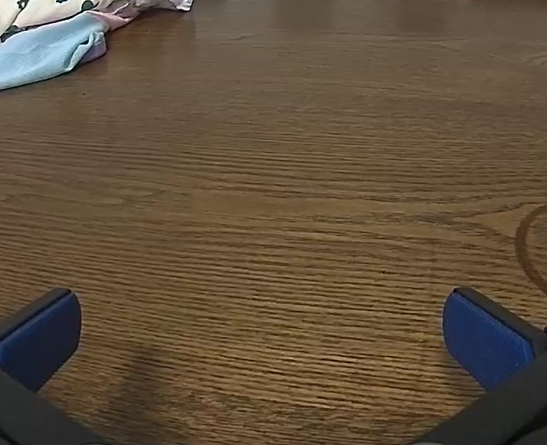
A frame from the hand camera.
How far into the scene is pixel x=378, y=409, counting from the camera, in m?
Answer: 0.168 m.
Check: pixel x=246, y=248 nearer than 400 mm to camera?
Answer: Yes.
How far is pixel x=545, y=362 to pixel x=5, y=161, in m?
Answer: 0.287 m.
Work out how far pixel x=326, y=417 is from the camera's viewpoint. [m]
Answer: 0.167 m.
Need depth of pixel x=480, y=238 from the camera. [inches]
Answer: 9.0 in.
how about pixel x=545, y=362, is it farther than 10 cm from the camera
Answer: No.
